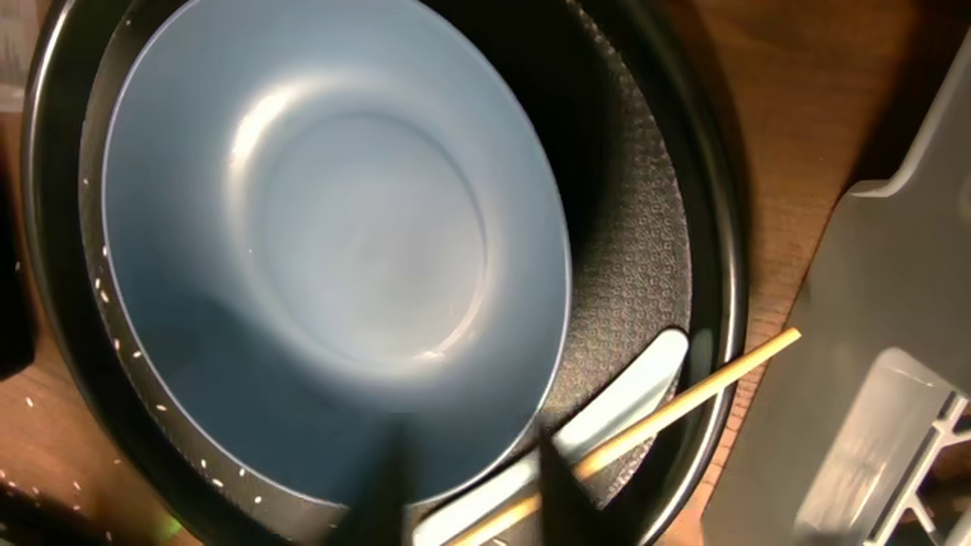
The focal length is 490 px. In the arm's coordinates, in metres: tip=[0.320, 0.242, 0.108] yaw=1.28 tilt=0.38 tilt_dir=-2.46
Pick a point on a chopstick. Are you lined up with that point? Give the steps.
Chopstick: pixel (730, 373)
Where the gripper would land: (548, 335)
Gap right in the picture ≈ 0.057 m
Gap up in the picture ≈ -0.014 m
Picture right, in the arm's axes = (cos(yaw), sin(yaw)) = (cos(1.28), sin(1.28)) = (0.287, 0.958)
Picture up, in the arm's axes = (-sin(yaw), cos(yaw)) = (-0.958, 0.287)
Move = gap right * picture right + gap up * picture up = 0.057 * (0.287, 0.958) + (-0.014) * (-0.958, 0.287) = (0.030, 0.051) m
Target = tip + move = (0.320, 0.242) + (0.030, 0.051) = (0.350, 0.293) m
Length of the move = sqrt(0.030^2 + 0.051^2) = 0.059 m
Lined up (within 0.02 m)? 0.059 >= 0.02, so no
